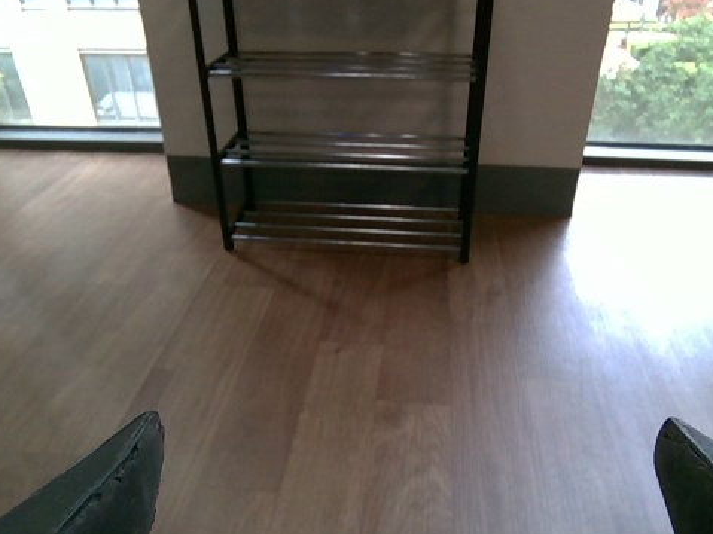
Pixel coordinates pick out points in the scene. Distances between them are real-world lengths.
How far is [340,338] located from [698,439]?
867mm

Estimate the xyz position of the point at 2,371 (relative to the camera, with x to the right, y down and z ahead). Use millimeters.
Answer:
(-536, 158, 887)

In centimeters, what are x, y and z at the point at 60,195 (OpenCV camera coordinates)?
(-70.0, -16.8, 141.3)

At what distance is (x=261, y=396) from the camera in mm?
835

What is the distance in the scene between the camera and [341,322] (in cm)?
98.6

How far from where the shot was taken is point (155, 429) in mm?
93

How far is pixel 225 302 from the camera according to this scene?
103.4 cm

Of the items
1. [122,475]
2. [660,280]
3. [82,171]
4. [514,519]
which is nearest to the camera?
[122,475]

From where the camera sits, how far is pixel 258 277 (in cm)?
110.4

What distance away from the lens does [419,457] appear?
2.422 feet

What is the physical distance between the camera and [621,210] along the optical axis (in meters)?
1.318

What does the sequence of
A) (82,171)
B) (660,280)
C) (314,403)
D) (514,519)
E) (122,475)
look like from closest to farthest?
(122,475), (514,519), (314,403), (660,280), (82,171)

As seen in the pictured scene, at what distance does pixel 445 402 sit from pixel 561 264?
0.458 m

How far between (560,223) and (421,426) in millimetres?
675

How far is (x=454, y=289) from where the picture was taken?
42.05 inches

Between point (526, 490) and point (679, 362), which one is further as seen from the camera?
point (679, 362)

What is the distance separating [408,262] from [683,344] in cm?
49.2

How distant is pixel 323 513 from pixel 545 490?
266mm

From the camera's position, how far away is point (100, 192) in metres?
1.420

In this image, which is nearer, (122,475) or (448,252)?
(122,475)

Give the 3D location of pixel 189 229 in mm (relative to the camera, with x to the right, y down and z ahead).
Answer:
(-353, -78, 1266)

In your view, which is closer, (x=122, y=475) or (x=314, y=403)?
(x=122, y=475)

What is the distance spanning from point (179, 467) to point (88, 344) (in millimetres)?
322
